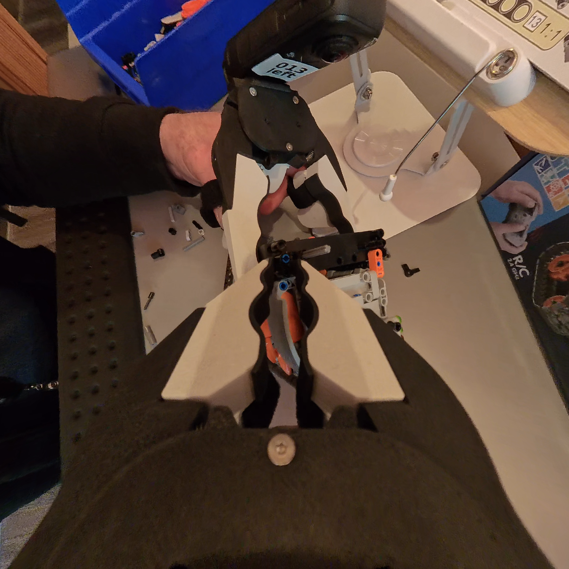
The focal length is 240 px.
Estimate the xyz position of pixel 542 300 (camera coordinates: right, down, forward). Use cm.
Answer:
(24.6, 1.6, 22.8)

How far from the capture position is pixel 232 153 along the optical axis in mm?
161

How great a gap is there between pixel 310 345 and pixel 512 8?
0.190 m

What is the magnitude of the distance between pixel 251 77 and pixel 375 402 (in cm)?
21.3

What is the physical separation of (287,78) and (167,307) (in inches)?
10.47

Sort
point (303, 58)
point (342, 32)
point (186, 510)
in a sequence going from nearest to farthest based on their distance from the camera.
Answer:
point (186, 510) < point (342, 32) < point (303, 58)

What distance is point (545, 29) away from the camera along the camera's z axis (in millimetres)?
112

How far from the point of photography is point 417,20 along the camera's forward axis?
0.133 metres

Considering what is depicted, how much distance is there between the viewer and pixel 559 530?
0.207 meters

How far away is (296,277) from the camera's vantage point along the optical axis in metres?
0.136

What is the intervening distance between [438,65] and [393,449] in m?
0.207

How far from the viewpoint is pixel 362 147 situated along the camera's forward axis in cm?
30.6

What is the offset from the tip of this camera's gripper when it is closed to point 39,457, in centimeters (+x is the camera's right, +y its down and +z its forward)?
(-28.0, 21.2, 12.0)

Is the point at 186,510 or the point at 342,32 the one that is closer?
the point at 186,510

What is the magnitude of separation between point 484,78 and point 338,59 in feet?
0.255

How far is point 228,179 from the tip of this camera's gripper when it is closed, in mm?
66

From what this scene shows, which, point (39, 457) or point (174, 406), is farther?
point (39, 457)

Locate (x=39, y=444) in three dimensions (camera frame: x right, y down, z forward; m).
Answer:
(-0.277, 0.181, 0.270)

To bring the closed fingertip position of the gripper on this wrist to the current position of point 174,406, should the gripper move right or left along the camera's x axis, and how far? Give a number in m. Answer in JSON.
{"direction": "left", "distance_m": 0.028}

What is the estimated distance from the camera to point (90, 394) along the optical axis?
266mm

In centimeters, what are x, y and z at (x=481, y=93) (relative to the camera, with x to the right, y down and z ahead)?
(11.3, -11.0, 13.7)

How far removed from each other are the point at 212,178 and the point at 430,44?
0.523 feet

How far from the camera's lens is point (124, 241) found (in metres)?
0.316

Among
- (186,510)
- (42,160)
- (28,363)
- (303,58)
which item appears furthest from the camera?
(28,363)

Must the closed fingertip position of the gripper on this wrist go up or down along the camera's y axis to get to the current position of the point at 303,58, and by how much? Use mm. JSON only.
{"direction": "up", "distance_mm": 123}

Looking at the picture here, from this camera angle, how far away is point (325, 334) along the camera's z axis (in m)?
0.082

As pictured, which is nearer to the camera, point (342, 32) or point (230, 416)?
point (230, 416)
